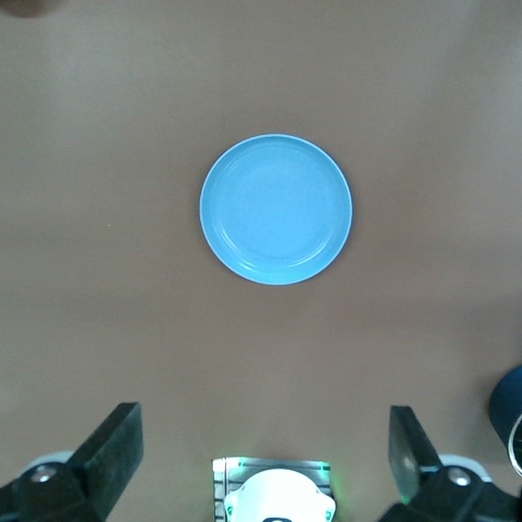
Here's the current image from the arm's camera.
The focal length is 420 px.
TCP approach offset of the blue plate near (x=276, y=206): 0.415 m
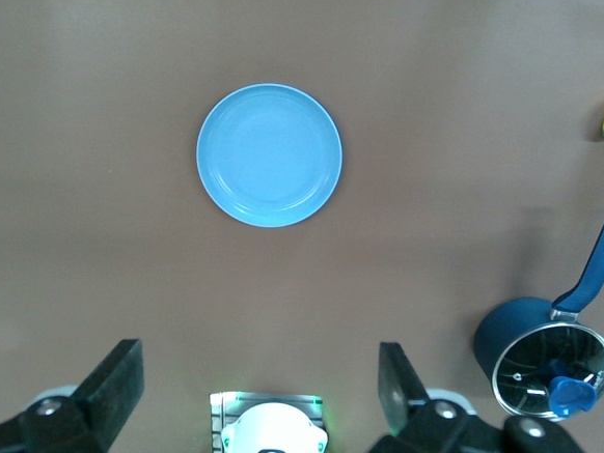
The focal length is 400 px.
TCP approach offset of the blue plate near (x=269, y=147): 0.414 m
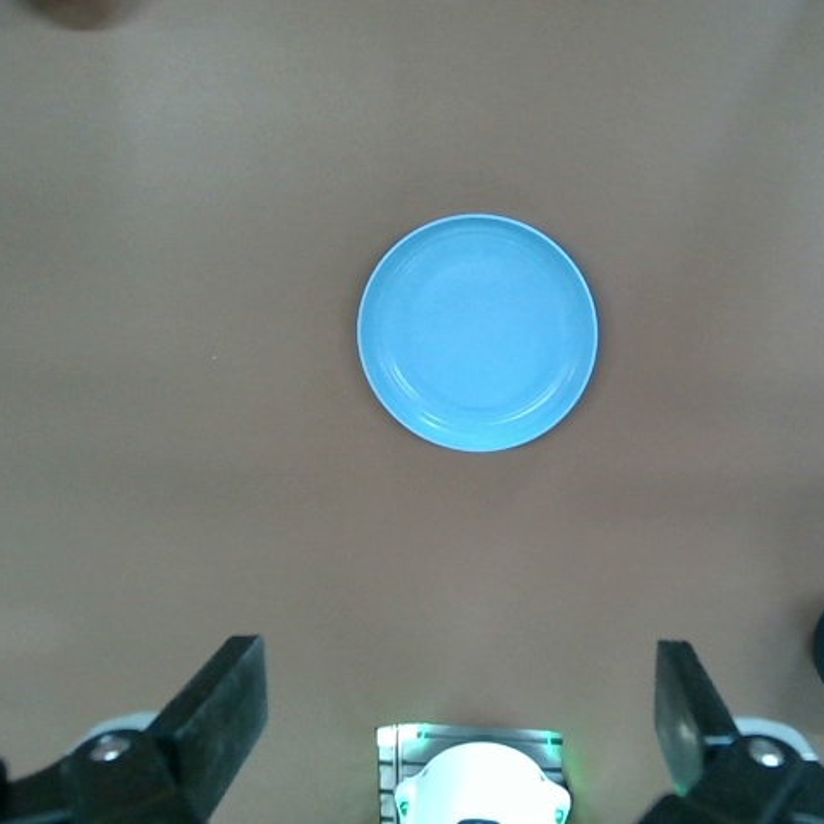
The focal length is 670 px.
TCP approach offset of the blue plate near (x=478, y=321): 0.415 m
